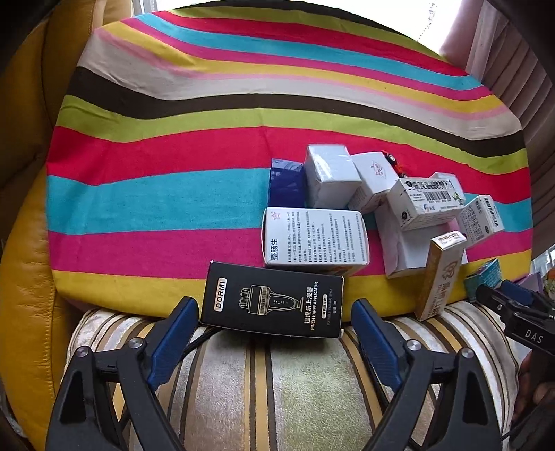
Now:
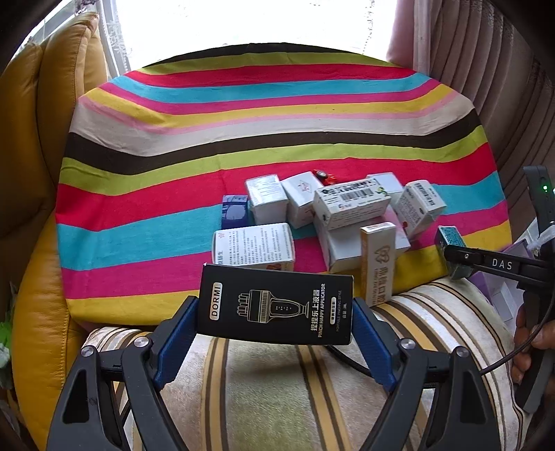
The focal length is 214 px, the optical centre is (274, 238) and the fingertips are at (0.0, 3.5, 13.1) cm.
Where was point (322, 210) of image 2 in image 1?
[404, 206]
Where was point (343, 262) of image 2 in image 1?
[409, 271]
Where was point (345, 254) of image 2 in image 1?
[415, 263]
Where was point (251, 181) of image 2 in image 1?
[314, 149]
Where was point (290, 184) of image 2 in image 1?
[360, 163]
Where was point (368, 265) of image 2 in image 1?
[435, 280]
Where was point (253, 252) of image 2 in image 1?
[319, 246]
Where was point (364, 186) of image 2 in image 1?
[442, 187]
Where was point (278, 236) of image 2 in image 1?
[351, 228]
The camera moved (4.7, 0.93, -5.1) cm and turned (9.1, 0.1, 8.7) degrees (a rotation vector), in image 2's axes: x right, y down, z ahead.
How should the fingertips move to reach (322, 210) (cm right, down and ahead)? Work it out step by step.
In image 1: (404, 206)
Lens distortion: too large to triangulate
Depth ≈ 18.7 cm
Right of the camera ≈ 4.4 cm
Down from the camera ≈ -2.5 cm
Offset = (right, down, depth) − fingertips = (4.4, -2.5, 18.7) − (0.0, 3.5, 13.1) = (4.4, -6.0, 5.6) cm
Between the fingers? no
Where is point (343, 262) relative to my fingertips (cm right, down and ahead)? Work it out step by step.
In image 1: (409, 271)
Lens distortion: too large to triangulate
Depth ≈ 18.8 cm
Right of the camera ≈ 6.3 cm
Down from the camera ≈ 2.2 cm
Offset = (right, down, depth) − fingertips = (6.3, 2.2, 18.8) − (0.0, 3.5, 13.1) = (6.3, -1.3, 5.7) cm
Between the fingers? no
